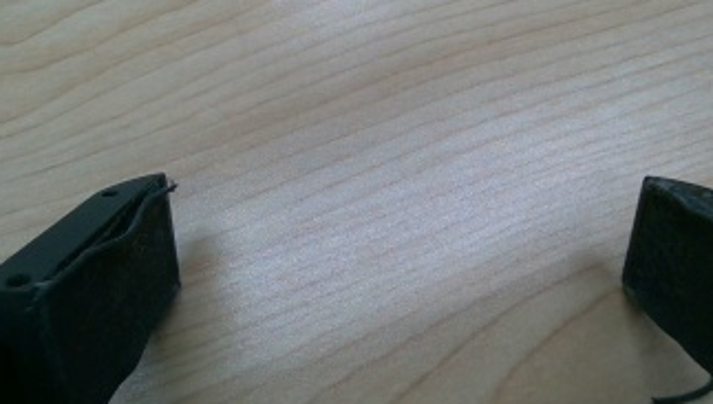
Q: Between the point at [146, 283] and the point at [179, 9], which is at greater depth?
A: The point at [179, 9] sits farther back.
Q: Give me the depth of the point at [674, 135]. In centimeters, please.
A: Depth: 11.6cm.
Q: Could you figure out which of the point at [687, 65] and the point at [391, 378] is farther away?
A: The point at [687, 65].
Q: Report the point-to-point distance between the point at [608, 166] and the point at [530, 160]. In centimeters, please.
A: I'd say 1.8cm.
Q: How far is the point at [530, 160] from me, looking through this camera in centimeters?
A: Roughly 11.4cm from the viewpoint.
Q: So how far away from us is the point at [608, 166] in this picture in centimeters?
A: Looks like 11.3cm.
